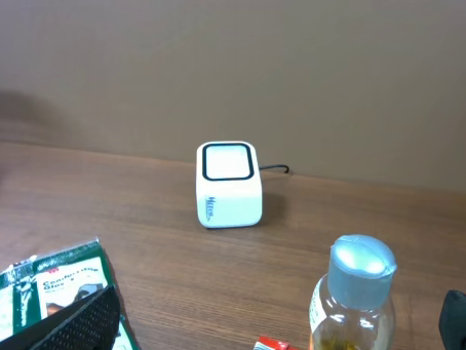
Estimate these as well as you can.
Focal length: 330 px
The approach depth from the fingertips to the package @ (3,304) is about 16.5 cm.
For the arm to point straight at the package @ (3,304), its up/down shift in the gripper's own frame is 16.4 cm down.
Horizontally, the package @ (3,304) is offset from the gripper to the left.
